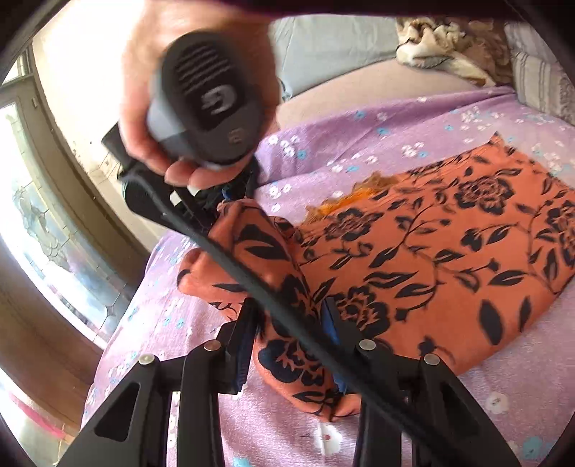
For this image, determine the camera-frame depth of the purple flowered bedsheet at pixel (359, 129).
About 451 millimeters.
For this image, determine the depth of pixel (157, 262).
About 633 millimeters.
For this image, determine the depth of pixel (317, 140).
About 481 millimeters.
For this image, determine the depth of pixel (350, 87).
About 439 millimeters.
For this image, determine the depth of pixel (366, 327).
About 143 millimeters.
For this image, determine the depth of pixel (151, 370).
About 59 millimeters.
